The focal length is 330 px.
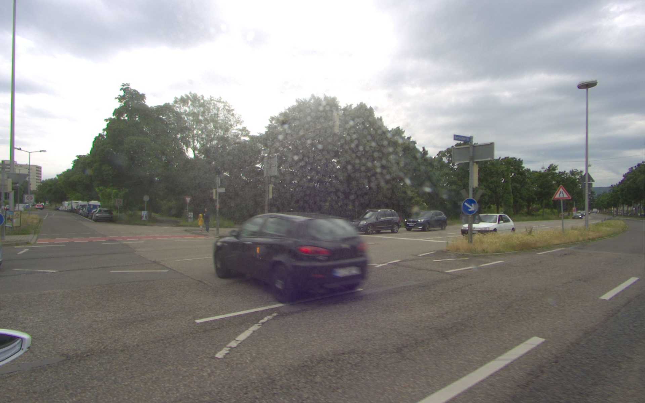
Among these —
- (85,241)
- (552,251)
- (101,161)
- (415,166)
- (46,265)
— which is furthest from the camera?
(415,166)

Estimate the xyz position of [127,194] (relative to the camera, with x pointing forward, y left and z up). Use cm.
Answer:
(4472, 2649, 165)

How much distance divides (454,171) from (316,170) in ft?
118

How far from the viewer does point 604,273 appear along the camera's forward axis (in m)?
8.34

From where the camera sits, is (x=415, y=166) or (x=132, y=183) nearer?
(x=132, y=183)

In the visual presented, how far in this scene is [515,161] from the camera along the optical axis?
69830mm

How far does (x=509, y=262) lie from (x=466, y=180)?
47.6m

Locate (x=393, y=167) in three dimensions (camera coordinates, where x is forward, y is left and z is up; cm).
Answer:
(4007, -860, 471)

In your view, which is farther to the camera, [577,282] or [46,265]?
[46,265]

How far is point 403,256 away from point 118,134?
3489cm

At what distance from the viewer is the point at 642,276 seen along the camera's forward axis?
8.05 meters

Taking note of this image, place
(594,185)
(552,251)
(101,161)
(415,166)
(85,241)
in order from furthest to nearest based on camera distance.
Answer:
(415,166) > (101,161) > (594,185) > (85,241) > (552,251)

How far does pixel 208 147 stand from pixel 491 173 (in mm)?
44589

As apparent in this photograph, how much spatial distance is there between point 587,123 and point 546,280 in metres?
21.4

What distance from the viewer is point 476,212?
12108 millimetres

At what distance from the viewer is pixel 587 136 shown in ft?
74.2

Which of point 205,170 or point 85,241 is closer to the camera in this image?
point 85,241

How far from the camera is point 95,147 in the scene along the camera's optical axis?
113ft

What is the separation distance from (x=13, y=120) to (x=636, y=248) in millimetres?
32686

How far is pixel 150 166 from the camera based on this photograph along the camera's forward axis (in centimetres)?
3423

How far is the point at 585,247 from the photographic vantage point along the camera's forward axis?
14879 millimetres

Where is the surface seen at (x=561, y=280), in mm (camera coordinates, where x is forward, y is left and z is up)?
(7354, -5326, -1568)

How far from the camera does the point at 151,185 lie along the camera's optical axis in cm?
3933
